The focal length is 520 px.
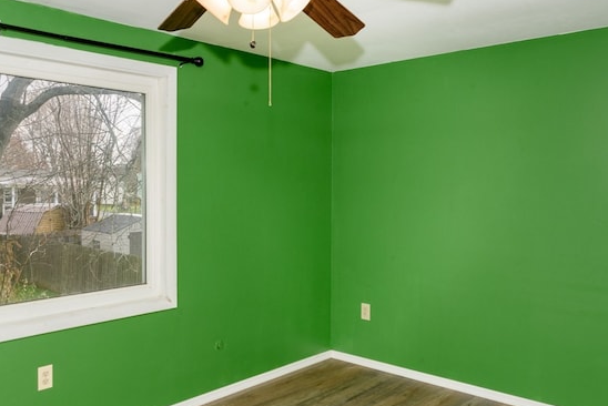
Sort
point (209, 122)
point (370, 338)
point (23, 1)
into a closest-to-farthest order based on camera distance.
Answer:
point (23, 1) < point (209, 122) < point (370, 338)

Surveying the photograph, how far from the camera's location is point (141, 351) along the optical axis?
3032 millimetres

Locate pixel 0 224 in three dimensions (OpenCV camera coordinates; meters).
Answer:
(-1.51, 0.11, 2.62)

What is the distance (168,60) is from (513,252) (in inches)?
96.6

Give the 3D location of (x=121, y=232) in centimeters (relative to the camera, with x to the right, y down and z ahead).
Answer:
(-108, 17, 310)

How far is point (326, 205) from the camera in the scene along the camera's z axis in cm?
418

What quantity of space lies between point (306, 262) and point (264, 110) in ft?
3.96

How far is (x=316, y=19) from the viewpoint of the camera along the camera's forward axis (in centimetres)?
203

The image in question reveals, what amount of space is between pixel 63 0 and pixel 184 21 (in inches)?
33.9

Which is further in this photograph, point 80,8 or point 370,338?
point 370,338

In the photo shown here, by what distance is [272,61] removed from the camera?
147 inches

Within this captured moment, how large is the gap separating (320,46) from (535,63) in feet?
4.46

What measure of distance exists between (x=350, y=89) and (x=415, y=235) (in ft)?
4.20

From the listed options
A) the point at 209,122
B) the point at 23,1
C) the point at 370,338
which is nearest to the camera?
the point at 23,1

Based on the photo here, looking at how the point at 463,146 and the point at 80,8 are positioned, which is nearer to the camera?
the point at 80,8

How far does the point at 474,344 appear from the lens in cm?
344

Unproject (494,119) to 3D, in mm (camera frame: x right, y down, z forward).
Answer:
(1241, -547, 3331)

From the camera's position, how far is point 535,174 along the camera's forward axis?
316cm

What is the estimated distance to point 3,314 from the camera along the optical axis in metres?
2.61

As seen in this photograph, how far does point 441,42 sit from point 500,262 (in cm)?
147

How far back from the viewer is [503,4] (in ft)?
8.42

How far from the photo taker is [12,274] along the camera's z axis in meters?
2.67
